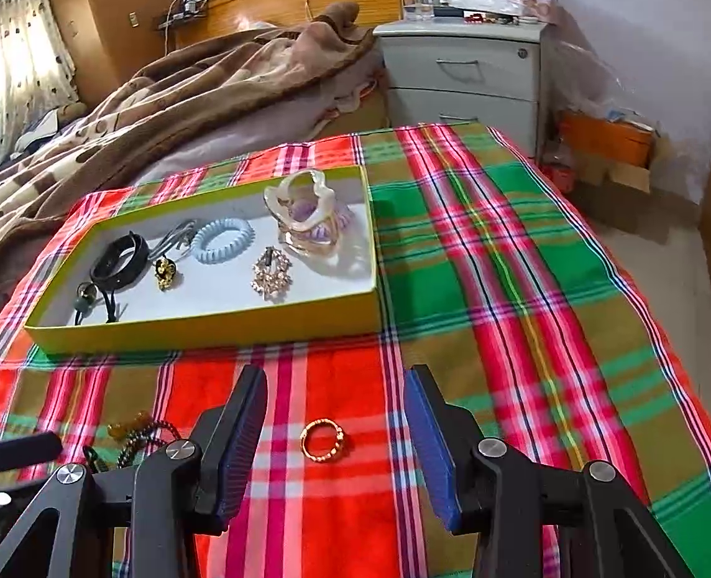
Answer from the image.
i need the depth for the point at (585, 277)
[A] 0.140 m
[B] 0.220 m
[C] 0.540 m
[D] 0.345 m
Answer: B
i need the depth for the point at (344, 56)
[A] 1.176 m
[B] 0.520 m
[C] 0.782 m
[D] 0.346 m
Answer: C
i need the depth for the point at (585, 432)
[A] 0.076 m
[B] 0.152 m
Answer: B
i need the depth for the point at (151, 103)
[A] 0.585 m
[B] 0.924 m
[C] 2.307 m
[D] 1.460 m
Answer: B
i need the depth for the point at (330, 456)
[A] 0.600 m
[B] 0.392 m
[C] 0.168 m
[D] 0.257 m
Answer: C
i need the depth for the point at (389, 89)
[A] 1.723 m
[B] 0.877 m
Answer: B
